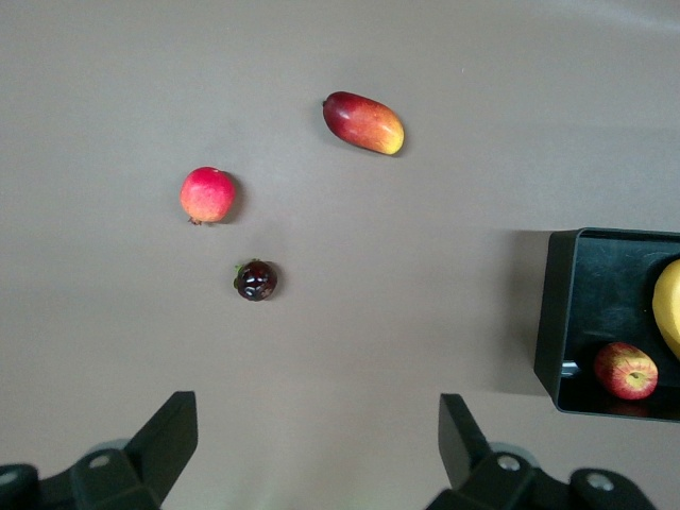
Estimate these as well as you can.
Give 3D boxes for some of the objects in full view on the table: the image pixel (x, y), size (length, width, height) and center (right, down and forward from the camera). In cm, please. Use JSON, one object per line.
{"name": "pink pomegranate", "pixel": [206, 194], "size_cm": [7.5, 7.1, 6.9], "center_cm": [-18.5, -8.7, 60.6]}

